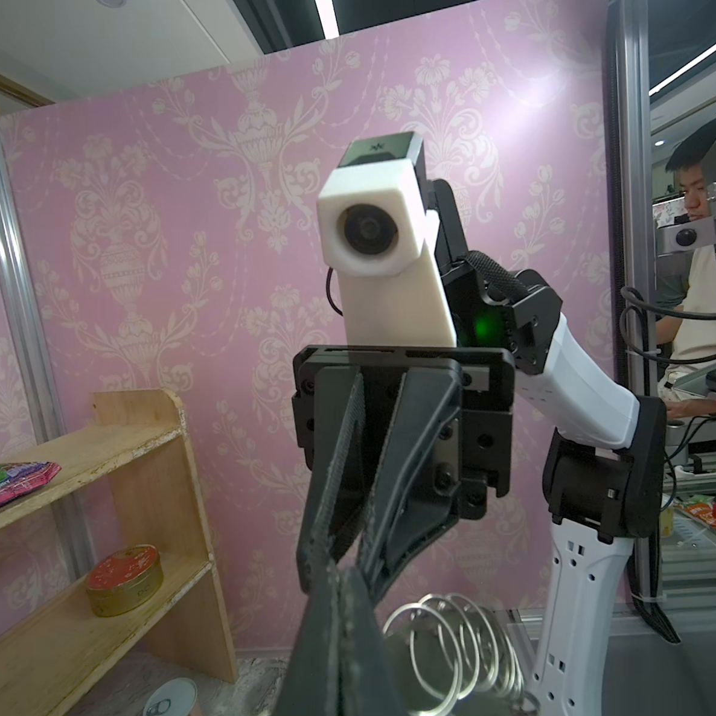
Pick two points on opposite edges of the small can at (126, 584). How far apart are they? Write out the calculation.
Real span ≈ 8.6 cm
Edges: (114, 553), (135, 607)
Span in pixels = sqrt((135 - 114)^2 + (607 - 553)^2) = 58 px
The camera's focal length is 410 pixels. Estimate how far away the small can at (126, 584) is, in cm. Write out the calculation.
Depth = focal length * real span / span in pixels = 410 * 8.6 / 58 = 60.8 cm
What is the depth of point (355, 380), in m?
0.166
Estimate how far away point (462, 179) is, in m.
0.629
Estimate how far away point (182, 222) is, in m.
0.688
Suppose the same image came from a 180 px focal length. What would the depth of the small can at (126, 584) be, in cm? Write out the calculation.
Depth = focal length * real span / span in pixels = 180 * 8.6 / 58 = 26.7 cm
